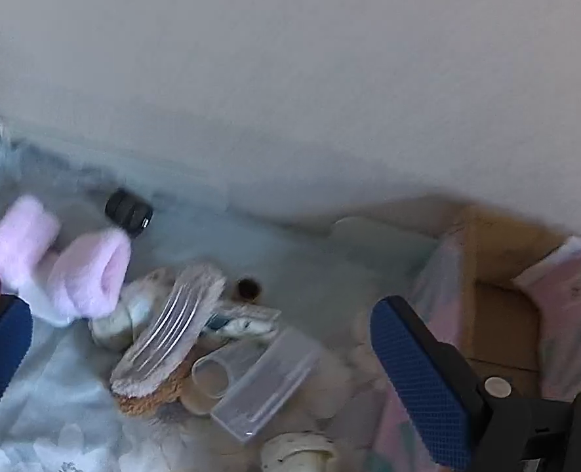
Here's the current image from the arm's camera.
Tell me if the surface at 107,70 is farther away than the surface at 214,208.
No
Distance between the surface at 9,307 and the surface at 488,40 please
No need to be exact. Reply in plain English.
Close to 257mm.
Check whether the distance from the camera to the surface at 140,238 is below 490mm.
Yes
Please tell me the depth of the surface at 77,197 as seen from the camera. No need to be exact. Reply in plain English.
Roughly 346mm from the viewpoint.
Is the surface at 80,398 nearer the camera than the surface at 488,40 is?
No
